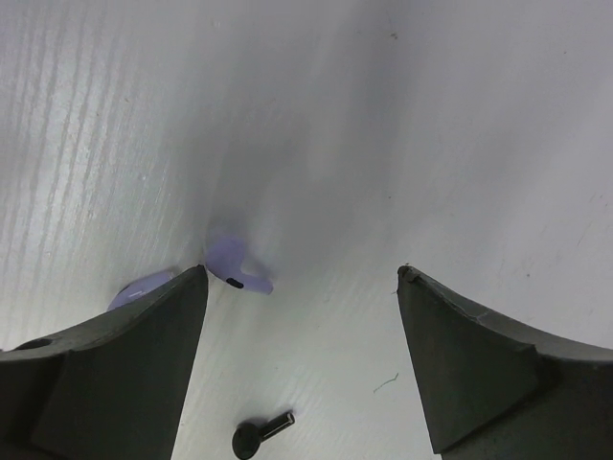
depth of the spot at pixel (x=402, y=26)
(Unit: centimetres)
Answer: 12.9
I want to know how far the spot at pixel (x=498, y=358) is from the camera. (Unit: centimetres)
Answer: 7.3
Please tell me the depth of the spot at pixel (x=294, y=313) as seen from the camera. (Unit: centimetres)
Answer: 16.9
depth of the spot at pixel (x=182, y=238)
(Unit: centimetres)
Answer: 14.4
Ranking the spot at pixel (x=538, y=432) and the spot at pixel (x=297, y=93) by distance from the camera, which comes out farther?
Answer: spot at pixel (x=297, y=93)
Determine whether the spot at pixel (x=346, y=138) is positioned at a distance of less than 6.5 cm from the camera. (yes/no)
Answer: no
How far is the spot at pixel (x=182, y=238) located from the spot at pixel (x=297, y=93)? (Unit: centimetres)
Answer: 6.9
